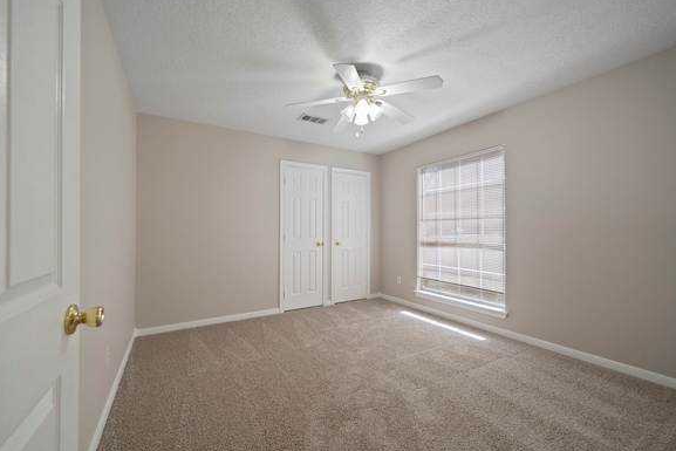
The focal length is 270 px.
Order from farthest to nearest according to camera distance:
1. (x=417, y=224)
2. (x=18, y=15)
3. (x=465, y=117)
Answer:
(x=417, y=224), (x=465, y=117), (x=18, y=15)

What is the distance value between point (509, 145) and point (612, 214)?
116 cm

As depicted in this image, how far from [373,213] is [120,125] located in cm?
364

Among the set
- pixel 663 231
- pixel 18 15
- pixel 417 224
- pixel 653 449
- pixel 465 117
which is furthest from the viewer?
pixel 417 224

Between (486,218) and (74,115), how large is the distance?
3618 millimetres

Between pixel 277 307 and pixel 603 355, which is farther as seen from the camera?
pixel 277 307

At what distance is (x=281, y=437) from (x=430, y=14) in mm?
2743

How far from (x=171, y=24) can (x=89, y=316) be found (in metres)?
2.04

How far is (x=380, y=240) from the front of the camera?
4.92m

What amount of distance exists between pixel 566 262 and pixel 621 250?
0.40 m

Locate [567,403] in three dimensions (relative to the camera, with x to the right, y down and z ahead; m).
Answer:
(1.58, 1.23, 1.89)

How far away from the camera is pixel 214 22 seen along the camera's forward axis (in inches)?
72.4

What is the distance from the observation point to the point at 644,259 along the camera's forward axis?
225 centimetres

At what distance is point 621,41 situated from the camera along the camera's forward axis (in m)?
2.10

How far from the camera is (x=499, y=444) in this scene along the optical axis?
1508mm

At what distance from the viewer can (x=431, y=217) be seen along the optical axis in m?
4.03

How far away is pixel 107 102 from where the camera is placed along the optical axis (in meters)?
1.73

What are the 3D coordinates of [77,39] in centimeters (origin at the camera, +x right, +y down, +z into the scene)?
(-70, -50, 73)

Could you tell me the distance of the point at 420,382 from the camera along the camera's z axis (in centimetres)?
211

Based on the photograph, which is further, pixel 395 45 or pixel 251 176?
pixel 251 176

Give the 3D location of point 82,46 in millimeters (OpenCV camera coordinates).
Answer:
(-1228, -856, 1298)

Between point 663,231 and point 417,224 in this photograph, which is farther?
point 417,224

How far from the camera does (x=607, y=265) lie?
2.43 m
